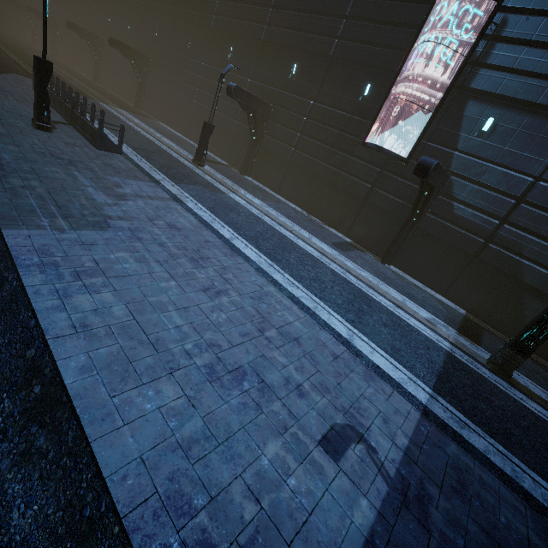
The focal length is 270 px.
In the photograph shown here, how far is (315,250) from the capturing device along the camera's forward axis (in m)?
11.9

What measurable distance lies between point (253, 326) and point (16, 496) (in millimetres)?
3882

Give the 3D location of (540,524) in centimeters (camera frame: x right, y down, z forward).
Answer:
(427, 401, 439)

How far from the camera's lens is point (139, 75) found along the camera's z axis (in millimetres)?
27391

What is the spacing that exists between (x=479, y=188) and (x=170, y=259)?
13.2 m

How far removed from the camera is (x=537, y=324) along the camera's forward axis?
8.06 metres

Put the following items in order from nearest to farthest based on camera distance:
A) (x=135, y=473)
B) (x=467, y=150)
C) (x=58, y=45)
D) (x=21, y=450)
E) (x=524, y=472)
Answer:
1. (x=135, y=473)
2. (x=21, y=450)
3. (x=524, y=472)
4. (x=467, y=150)
5. (x=58, y=45)

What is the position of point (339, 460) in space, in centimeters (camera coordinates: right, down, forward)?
(95, 270, 397)

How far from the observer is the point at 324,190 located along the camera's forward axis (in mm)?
17047

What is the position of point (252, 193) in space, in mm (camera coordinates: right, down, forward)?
(-1295, -4748, 16250)

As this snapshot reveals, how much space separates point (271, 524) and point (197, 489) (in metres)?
0.90

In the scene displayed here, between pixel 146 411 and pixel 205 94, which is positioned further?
pixel 205 94

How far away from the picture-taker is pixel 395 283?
1226 centimetres

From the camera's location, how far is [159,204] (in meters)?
9.41

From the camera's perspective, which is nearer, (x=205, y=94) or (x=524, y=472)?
(x=524, y=472)

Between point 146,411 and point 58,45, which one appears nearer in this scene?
point 146,411

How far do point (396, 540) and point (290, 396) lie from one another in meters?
2.13

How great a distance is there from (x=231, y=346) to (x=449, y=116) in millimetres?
14536

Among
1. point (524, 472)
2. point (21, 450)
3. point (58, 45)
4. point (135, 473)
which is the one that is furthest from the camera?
point (58, 45)

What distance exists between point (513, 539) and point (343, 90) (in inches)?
727

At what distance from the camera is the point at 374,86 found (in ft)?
47.7

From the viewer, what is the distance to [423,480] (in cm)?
423

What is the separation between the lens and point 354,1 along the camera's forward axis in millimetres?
14656
